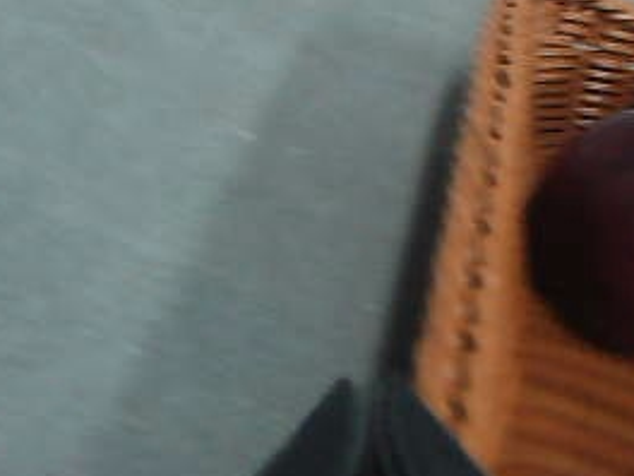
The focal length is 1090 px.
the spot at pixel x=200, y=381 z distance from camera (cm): 28
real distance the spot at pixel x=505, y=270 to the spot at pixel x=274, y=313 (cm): 7
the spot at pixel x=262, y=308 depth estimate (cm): 30
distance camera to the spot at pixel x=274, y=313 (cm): 30
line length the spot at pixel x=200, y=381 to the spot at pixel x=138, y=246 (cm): 5
